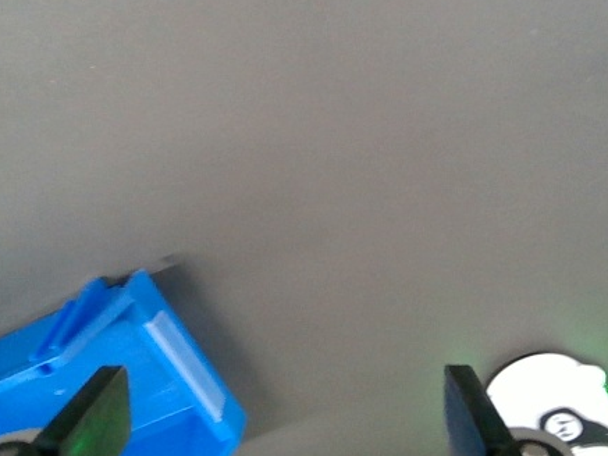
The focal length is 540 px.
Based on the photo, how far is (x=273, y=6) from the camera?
0.518 m

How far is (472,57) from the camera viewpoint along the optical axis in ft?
1.816

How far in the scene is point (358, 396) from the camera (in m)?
0.764

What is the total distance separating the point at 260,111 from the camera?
1.862 ft

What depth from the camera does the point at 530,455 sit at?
0.345 feet

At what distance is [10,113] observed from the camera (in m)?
0.553

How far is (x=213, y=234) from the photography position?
63.3 centimetres

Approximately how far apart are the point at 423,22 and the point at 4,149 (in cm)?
46.0

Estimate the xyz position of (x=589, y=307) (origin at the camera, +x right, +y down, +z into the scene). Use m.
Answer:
(0.381, 0.106, 0.717)

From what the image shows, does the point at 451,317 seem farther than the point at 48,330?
Yes

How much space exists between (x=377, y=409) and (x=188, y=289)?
32.5 cm

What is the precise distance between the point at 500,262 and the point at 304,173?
27.6cm

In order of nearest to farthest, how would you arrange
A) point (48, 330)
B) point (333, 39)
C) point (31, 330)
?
point (333, 39) → point (48, 330) → point (31, 330)

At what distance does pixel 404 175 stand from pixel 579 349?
1.243ft

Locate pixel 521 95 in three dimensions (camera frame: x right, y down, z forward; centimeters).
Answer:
(23.7, -14.5, 57.5)

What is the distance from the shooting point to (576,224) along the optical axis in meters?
0.656

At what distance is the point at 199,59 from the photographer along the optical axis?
1.766ft

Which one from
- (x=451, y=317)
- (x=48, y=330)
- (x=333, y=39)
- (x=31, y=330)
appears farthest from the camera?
(x=451, y=317)

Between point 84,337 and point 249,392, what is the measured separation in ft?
0.898

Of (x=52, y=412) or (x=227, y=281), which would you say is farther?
(x=52, y=412)

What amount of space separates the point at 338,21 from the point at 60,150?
12.79 inches

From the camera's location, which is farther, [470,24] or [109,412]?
[470,24]

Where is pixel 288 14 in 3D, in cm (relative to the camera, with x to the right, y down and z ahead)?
(-1.5, -21.2, 52.3)
